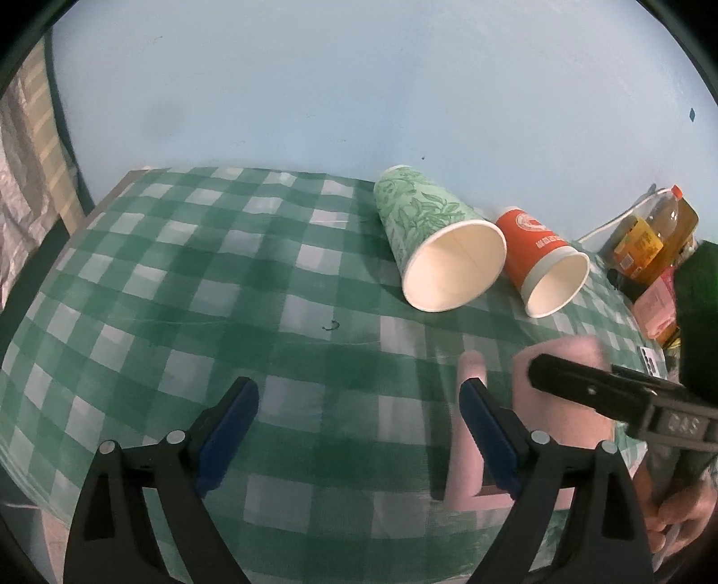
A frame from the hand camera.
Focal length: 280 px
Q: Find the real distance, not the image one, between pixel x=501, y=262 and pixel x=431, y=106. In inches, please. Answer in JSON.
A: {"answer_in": 8.1}
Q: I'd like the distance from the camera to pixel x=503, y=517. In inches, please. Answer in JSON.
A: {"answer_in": 4.8}
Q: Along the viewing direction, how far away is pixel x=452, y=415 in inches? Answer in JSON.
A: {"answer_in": 6.5}
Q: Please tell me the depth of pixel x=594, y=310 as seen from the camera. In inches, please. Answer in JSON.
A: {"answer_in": 11.5}
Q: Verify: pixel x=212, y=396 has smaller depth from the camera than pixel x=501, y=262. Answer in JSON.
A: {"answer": true}
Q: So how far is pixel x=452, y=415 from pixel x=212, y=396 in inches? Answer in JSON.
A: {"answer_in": 6.0}
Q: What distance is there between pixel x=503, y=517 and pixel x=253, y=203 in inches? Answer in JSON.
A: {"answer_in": 13.5}
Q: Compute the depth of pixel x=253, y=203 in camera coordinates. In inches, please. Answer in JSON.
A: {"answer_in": 9.9}
